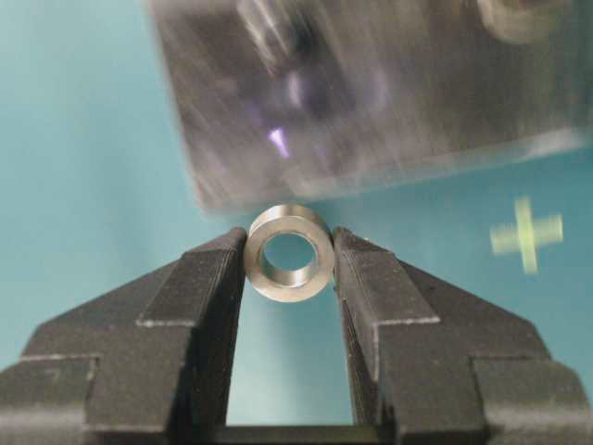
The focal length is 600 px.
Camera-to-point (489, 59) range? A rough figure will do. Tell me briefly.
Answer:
Point (489, 59) is at a depth of 20 centimetres.
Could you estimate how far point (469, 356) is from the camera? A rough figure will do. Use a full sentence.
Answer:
In this image, the depth of point (469, 356) is roughly 8 centimetres.
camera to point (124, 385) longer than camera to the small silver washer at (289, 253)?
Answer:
no
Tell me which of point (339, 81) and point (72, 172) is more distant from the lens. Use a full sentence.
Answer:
Of the two, point (339, 81) and point (72, 172), the farther is point (72, 172).
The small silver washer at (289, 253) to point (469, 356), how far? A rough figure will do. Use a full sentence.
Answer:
A straight line from the small silver washer at (289, 253) to point (469, 356) would be 17 centimetres long.
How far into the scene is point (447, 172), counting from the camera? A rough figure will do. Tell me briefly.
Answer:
Looking through the camera, point (447, 172) is about 23 centimetres away.
